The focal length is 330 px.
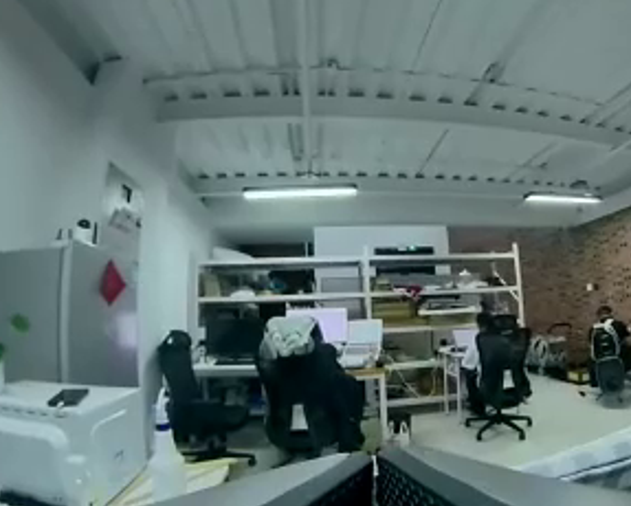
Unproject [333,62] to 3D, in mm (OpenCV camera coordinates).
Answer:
(94, -1306, 2105)

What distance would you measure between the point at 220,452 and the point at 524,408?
10.414 feet

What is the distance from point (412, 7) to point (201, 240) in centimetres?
342.7

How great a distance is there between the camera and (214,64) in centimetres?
211.1

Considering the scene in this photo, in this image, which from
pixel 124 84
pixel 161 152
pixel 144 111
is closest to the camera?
pixel 124 84

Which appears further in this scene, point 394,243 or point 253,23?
point 394,243

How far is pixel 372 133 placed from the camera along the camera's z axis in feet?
9.849

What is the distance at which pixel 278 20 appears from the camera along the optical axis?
1.761 m

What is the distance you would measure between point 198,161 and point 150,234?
56.61 inches

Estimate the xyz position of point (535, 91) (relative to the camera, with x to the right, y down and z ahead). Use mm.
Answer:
(1696, -1321, 2137)

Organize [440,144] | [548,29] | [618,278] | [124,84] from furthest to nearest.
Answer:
[618,278] > [440,144] > [124,84] > [548,29]

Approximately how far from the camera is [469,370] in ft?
9.104

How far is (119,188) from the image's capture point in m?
2.000

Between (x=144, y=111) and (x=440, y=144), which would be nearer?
(x=144, y=111)

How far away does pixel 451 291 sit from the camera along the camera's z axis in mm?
3652

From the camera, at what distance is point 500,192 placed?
392.1cm

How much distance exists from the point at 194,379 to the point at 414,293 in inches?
95.00

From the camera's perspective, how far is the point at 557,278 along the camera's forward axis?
4.802 m

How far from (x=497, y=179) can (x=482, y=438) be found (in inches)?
124.17

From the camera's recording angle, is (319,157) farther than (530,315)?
No

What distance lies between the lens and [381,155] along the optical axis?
3442 mm

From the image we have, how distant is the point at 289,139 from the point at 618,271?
4659mm

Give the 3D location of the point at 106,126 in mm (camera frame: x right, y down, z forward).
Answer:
(-1288, -776, 1840)
